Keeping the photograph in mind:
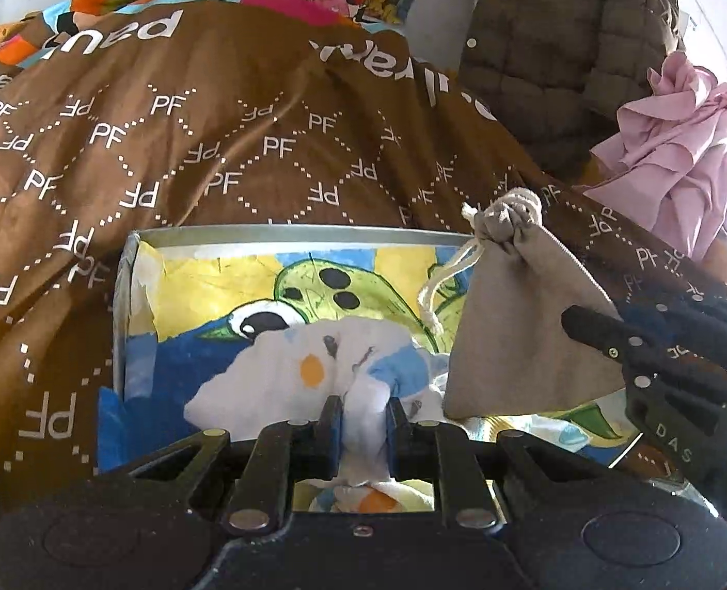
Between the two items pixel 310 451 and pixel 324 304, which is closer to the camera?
pixel 310 451

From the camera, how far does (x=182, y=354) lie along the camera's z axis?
20.4 centimetres

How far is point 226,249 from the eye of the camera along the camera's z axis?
268 millimetres

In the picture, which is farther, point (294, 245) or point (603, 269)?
point (603, 269)

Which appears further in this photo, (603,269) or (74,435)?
(603,269)

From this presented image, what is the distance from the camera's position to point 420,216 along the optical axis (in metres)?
0.394

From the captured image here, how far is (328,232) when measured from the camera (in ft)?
1.007

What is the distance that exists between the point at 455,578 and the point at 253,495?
0.040 metres

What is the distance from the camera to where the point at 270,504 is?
0.061m

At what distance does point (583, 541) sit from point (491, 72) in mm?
777

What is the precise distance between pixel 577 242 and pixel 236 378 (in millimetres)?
416

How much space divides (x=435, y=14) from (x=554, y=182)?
27.46 inches

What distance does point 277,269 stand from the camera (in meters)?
0.283

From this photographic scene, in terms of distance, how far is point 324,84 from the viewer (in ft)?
1.338

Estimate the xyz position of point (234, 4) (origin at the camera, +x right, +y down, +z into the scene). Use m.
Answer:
(-0.175, -0.402, 0.396)

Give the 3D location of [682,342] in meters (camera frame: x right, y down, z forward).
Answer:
(0.155, 0.020, 0.139)

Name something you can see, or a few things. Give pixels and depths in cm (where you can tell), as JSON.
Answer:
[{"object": "brown patterned bedspread", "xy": [204, 130], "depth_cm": 32.4}, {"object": "pink garment", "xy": [690, 141]}, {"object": "dark quilted jacket", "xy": [566, 48], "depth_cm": 52.7}, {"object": "open box", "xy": [287, 233], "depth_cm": 28.8}]

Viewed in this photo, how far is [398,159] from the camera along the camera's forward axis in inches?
15.93
